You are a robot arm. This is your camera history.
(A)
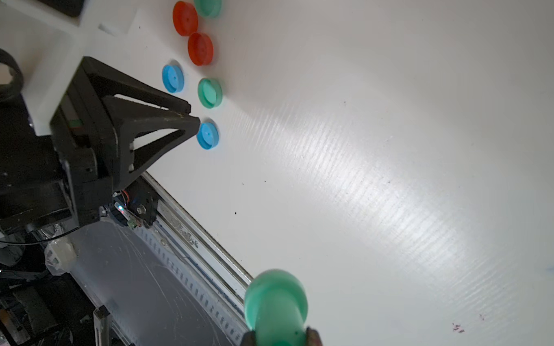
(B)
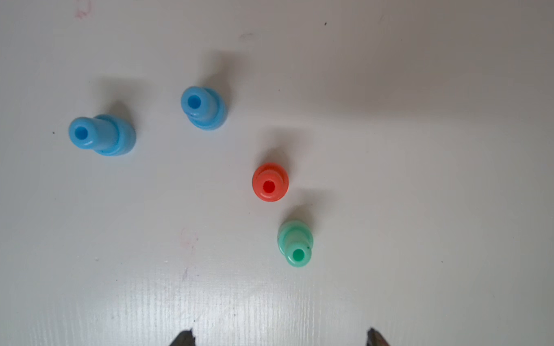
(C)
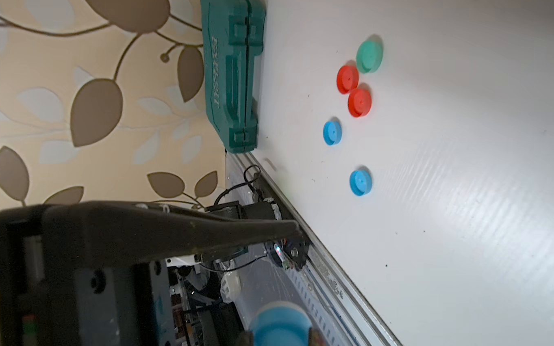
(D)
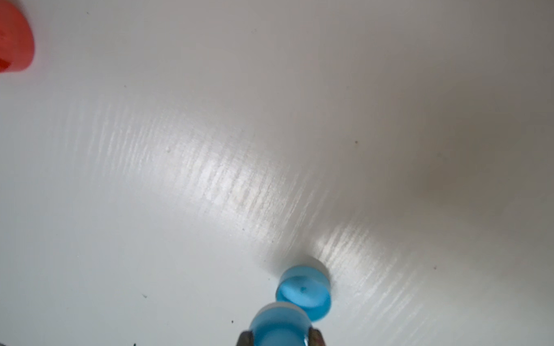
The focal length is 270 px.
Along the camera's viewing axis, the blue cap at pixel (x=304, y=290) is 12.4 centimetres out.
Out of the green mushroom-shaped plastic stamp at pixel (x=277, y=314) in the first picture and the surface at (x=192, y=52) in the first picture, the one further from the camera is the surface at (x=192, y=52) in the first picture.
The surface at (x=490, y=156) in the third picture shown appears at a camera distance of 17.7 centimetres.
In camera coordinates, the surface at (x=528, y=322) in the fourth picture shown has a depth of 12.2 centimetres.
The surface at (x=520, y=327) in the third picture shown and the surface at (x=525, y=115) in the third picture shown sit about 12.9 centimetres from each other.
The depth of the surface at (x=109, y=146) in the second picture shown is 18.0 centimetres.
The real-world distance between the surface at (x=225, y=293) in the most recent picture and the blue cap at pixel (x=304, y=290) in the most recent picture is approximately 4.3 centimetres.
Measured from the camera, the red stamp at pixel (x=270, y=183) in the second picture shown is 17.7 centimetres away.
